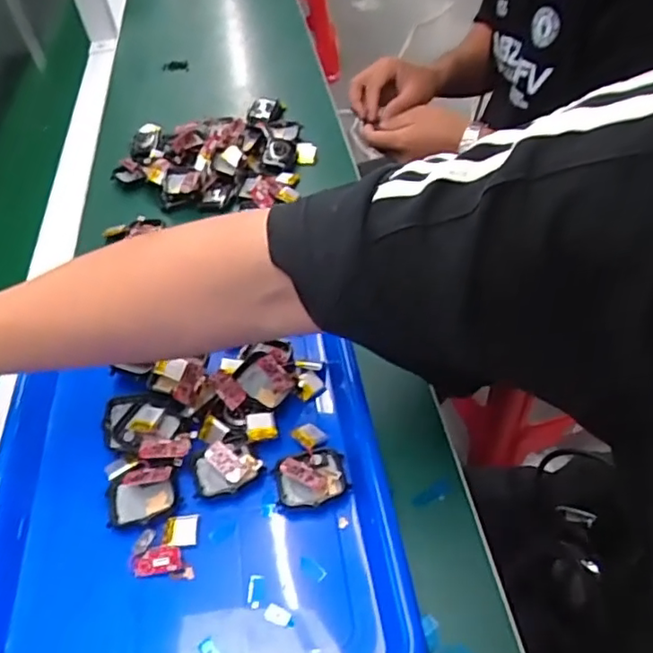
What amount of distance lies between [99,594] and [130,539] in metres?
0.034

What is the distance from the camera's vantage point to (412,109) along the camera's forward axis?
0.708m

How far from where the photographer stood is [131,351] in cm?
36.3

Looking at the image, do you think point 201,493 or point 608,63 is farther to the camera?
point 608,63

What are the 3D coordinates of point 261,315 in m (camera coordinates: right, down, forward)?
(-0.038, -0.007, 0.344)

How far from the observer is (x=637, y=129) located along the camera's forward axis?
0.229 meters

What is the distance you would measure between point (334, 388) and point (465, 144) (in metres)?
0.365

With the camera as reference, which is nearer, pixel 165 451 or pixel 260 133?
pixel 165 451

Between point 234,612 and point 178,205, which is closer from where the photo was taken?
point 234,612

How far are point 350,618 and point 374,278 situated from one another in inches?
7.56

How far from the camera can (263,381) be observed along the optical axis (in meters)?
0.427

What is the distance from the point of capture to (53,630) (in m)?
0.341

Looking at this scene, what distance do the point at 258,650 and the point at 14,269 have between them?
1146 millimetres

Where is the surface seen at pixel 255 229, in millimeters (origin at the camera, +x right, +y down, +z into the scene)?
(-39, -54, 326)

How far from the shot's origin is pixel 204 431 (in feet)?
1.343

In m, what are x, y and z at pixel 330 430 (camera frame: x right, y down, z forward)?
(0.003, 0.073, 0.414)

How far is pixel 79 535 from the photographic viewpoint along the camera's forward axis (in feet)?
1.239

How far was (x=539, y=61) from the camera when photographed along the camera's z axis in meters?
0.629

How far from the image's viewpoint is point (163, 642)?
1.080 ft

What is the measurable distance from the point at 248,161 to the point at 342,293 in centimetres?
37.7

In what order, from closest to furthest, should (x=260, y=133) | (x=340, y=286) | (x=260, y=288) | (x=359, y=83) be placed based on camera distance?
(x=340, y=286)
(x=260, y=288)
(x=260, y=133)
(x=359, y=83)

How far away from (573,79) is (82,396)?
541 millimetres

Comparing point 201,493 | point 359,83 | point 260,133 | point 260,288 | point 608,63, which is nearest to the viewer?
point 260,288
